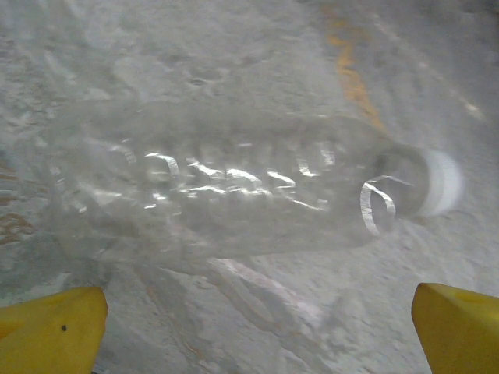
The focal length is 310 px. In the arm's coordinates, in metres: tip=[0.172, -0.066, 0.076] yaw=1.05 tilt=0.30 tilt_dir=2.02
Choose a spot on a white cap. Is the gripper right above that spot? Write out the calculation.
White cap: at (446, 183)
Spot straight below the gripper: (235, 230)
Error right in the image ~ 0.092 m
Error up in the image ~ 0.027 m
Image right, in the arm's axes = (cos(yaw), sin(yaw)) = (cos(1.05), sin(1.05)) = (0.498, 0.867)
Image up, in the arm's axes = (-sin(yaw), cos(yaw)) = (-0.867, 0.498)
Move = error right * image right + error up * image up = 0.092 * (0.498, 0.867) + 0.027 * (-0.867, 0.498) = (0.022, 0.093) m
Goal = tip + move = (0.172, -0.066) + (0.022, 0.093) = (0.194, 0.027) m
Length of the move = sqrt(0.022**2 + 0.093**2) = 0.096 m
Lined up (within 0.02 m)? 0.096 >= 0.02, so no
